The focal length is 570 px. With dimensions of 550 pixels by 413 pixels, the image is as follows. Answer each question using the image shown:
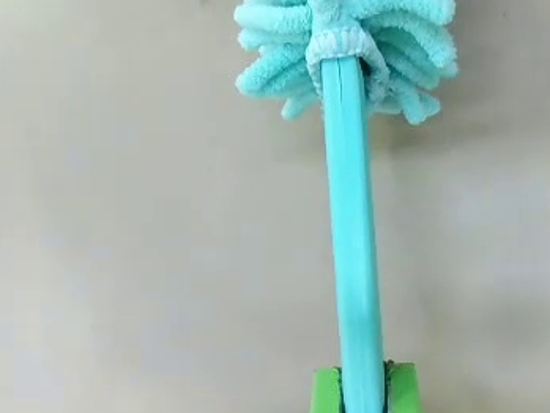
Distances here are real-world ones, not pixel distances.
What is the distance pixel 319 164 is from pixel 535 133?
94 millimetres

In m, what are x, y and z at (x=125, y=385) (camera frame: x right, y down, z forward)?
(-0.077, 0.089, 0.275)

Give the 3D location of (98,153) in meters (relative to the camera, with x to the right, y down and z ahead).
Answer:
(-0.098, -0.030, 0.309)

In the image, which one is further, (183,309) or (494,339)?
(183,309)

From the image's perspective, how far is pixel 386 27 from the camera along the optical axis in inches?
5.56

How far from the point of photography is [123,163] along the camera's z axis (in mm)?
299

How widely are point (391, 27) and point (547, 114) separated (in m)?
0.109

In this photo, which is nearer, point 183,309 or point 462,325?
point 462,325

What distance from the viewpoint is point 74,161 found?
31.5 centimetres

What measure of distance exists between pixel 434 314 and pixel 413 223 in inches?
1.51

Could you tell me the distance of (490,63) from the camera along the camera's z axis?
0.747ft

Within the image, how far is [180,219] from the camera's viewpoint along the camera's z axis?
277 mm

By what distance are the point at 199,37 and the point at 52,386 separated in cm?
20.7

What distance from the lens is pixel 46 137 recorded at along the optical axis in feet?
1.082

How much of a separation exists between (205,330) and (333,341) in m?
0.062

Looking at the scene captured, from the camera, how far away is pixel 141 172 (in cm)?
29.3

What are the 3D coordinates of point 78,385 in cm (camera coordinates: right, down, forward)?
(-10.8, 9.5, 28.8)

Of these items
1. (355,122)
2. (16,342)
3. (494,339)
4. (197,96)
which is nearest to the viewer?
(355,122)

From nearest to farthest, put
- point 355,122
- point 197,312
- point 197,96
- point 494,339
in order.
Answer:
1. point 355,122
2. point 494,339
3. point 197,312
4. point 197,96

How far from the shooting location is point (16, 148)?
34.1cm

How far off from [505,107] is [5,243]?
0.957ft

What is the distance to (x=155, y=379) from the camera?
267 mm

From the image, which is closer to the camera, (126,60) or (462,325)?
(462,325)
